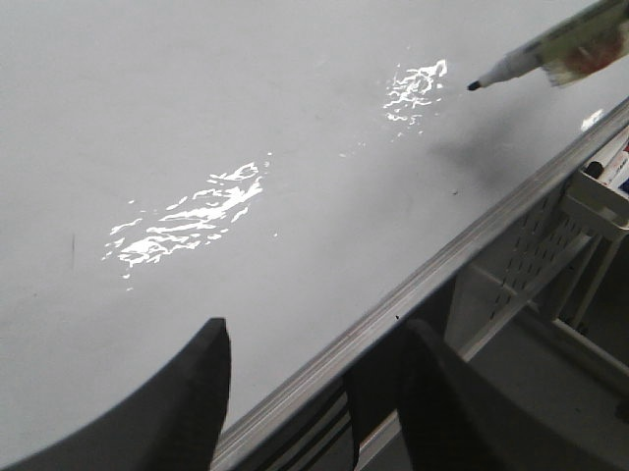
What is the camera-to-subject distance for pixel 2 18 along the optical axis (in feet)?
0.738

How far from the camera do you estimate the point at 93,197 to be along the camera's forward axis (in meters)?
0.241

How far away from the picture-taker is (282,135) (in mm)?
286

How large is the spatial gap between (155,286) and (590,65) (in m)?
0.250

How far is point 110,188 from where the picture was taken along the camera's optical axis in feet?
0.804

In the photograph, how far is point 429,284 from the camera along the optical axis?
0.326 meters

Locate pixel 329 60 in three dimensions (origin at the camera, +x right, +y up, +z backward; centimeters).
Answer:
(0.9, 9.7, -30.1)

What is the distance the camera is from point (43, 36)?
23.3cm

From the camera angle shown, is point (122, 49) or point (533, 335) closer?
point (122, 49)

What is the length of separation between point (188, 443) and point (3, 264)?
186 millimetres

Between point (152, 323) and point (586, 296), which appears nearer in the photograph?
point (152, 323)

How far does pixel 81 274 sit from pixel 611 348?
1.231 m

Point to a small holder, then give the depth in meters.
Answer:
(601, 191), 0.560 meters

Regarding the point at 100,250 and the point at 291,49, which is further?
the point at 291,49

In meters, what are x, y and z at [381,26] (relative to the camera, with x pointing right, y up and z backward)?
(0.044, 0.124, -0.318)

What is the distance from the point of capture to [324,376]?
0.291 metres

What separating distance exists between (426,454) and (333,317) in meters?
0.206

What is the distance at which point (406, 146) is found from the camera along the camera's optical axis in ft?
1.067
